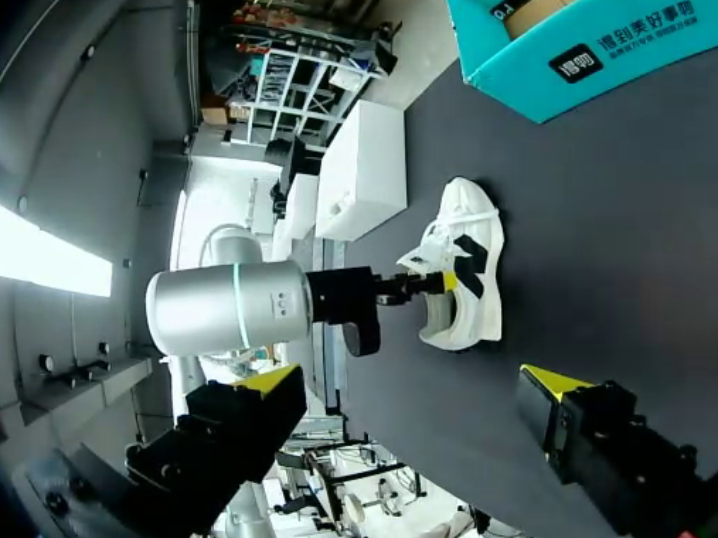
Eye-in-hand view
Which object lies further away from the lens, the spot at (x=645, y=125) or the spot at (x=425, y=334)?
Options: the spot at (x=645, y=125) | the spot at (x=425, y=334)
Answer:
the spot at (x=425, y=334)
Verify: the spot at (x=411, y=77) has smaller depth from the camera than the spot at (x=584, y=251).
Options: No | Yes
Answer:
No
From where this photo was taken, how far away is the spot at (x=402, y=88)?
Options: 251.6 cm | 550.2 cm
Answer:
251.6 cm
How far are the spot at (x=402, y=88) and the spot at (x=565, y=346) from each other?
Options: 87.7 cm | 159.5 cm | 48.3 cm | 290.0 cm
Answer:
290.0 cm
